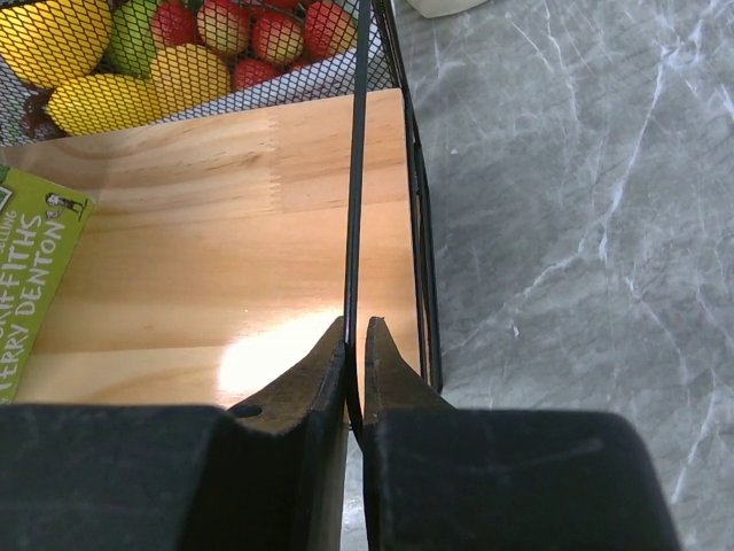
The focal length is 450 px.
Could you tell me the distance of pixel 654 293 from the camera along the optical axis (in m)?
0.33

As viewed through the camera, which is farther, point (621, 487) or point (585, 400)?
point (585, 400)

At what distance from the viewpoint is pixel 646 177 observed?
0.34 metres

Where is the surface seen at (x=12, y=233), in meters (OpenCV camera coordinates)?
(-0.164, -0.018, 0.201)

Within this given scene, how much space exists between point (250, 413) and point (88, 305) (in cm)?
19.3

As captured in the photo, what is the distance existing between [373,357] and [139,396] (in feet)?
0.52

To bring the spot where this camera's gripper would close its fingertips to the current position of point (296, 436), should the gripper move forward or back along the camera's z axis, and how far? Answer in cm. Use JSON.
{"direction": "back", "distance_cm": 9.8}

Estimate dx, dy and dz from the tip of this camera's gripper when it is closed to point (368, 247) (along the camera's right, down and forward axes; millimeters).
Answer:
(2, -30, 49)

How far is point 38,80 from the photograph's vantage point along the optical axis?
1.078ft

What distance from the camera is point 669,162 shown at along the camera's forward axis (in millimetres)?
341

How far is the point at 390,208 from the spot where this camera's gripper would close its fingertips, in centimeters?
7.0

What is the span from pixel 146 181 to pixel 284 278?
0.09 meters

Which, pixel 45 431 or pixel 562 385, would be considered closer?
pixel 45 431

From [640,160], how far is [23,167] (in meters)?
0.41

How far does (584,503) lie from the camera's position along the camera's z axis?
0.03m

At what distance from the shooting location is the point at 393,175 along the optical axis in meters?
0.20

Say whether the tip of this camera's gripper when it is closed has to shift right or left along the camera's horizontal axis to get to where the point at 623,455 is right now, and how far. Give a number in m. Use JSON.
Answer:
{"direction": "right", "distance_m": 0.023}

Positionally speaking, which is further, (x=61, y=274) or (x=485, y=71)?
(x=485, y=71)

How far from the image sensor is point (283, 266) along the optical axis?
0.20 meters

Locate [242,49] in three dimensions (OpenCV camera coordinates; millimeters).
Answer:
(-98, -164, 328)

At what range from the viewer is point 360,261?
198mm

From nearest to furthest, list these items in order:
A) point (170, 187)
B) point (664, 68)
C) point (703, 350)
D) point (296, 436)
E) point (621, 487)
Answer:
point (621, 487), point (296, 436), point (170, 187), point (703, 350), point (664, 68)

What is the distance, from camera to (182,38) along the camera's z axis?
0.33 meters

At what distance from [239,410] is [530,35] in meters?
0.40

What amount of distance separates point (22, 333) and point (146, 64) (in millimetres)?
228

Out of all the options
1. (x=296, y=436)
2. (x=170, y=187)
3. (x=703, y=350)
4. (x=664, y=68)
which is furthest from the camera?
(x=664, y=68)

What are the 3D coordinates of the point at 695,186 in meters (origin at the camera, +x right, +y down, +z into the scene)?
(0.241, -0.065, 0.336)
